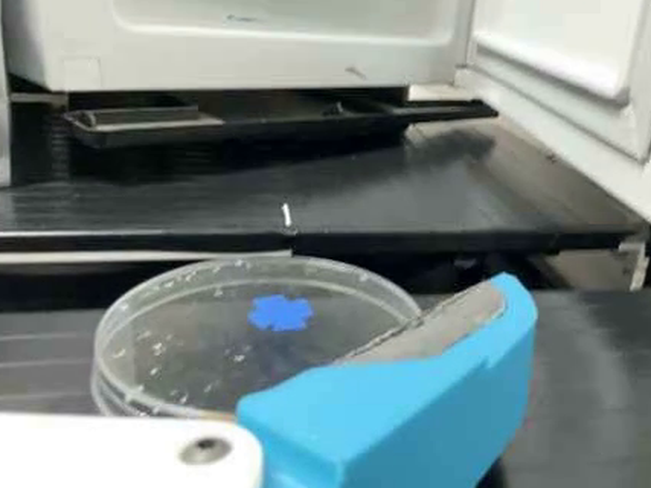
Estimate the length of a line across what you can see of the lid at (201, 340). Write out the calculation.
Physical size ~ 8.7 cm
Edge pixels: (94, 397), (347, 265)
Size in pixels = sqrt((347 - 94)**2 + (397 - 265)**2) = 285 px
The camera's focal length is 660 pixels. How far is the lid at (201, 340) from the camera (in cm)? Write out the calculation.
Depth = focal length * physical size / size in pixels = 660 * 8.7 / 285 = 20.1 cm
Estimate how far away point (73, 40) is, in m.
0.341
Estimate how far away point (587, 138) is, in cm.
31.5
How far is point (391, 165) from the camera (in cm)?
42.2
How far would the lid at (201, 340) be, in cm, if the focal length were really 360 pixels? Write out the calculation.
Depth = focal length * physical size / size in pixels = 360 * 8.7 / 285 = 11.0 cm
